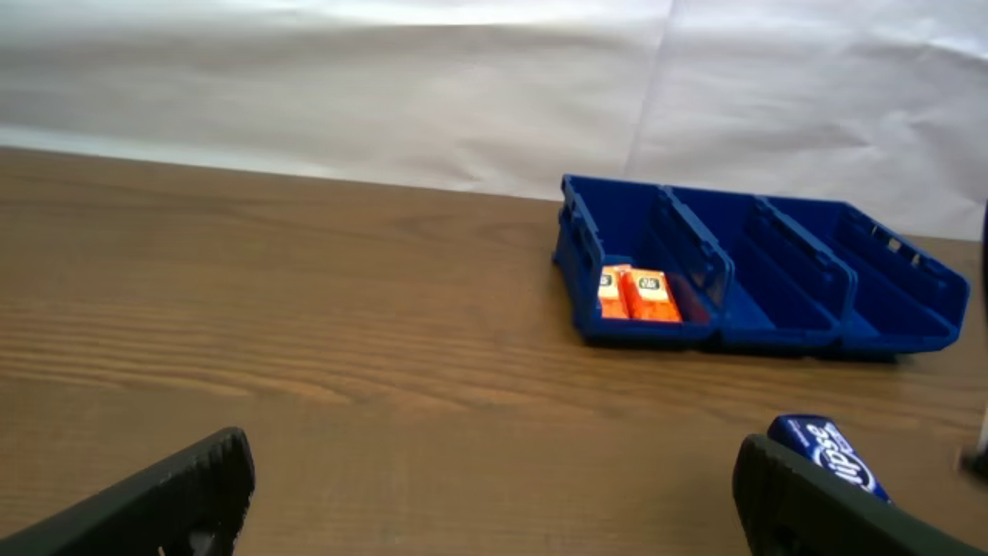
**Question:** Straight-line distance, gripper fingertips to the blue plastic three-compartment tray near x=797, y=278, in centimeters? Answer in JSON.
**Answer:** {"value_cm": 42.0}

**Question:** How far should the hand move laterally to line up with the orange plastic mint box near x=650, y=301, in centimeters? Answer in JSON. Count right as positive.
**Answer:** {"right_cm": 11.5}

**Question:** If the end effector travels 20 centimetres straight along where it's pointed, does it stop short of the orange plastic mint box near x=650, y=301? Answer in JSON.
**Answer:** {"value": true}

